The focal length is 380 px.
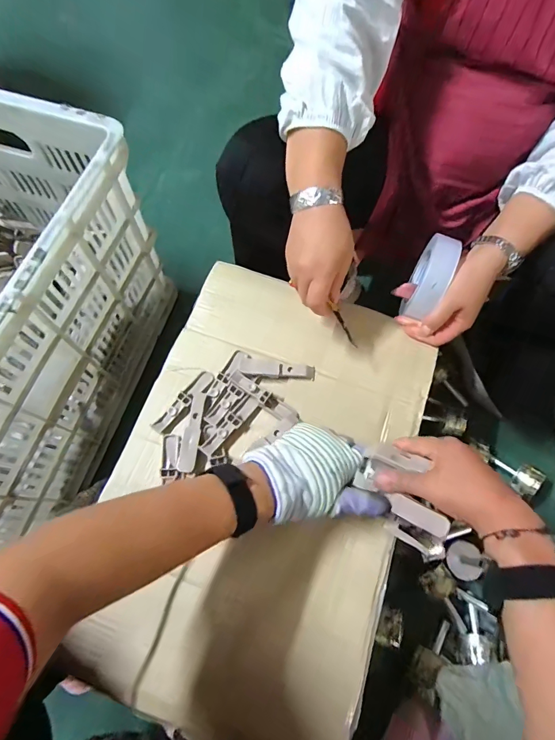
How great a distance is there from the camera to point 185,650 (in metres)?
0.402

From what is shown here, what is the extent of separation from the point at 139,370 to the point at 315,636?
1.934ft

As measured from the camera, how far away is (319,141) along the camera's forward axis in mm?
409

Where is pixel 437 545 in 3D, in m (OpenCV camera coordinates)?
(0.270, 0.296, 0.647)

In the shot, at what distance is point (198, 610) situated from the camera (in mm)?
417

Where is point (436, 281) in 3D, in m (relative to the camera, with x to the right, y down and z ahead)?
(0.203, -0.114, 0.490)

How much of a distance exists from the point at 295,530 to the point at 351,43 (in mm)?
530

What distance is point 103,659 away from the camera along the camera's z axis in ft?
1.275

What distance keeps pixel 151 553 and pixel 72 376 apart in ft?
1.350

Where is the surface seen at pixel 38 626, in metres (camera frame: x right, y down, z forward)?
(-0.140, 0.150, 0.224)

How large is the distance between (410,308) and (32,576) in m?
0.480

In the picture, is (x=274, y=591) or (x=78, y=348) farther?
(x=78, y=348)

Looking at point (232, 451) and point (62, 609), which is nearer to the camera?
point (62, 609)

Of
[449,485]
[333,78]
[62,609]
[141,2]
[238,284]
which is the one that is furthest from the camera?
[141,2]

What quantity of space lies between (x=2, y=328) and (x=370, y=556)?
49.0 centimetres

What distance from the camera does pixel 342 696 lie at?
1.280ft

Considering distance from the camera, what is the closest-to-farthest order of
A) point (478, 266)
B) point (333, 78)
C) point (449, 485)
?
1. point (449, 485)
2. point (333, 78)
3. point (478, 266)

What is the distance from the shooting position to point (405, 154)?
1.959 ft

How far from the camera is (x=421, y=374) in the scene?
50.9 cm

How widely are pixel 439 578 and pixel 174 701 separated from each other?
1.455 feet

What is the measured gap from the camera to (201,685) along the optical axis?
0.391 m

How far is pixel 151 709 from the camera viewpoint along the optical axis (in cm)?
38.3

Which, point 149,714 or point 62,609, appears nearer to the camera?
point 62,609
